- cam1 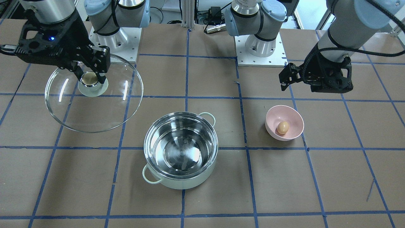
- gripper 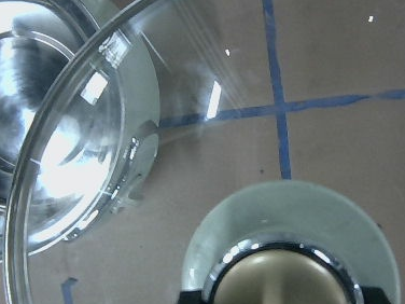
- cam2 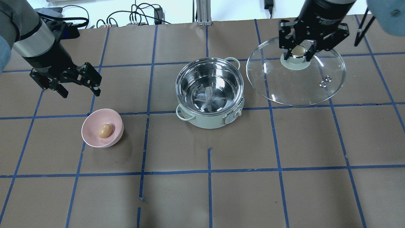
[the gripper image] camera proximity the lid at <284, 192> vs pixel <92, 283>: The lid at <284, 192>.
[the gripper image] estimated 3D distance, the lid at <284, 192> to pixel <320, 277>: 3.5 cm.
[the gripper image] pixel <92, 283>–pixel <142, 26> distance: 26.9 cm.
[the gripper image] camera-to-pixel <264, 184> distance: 17.3 cm.
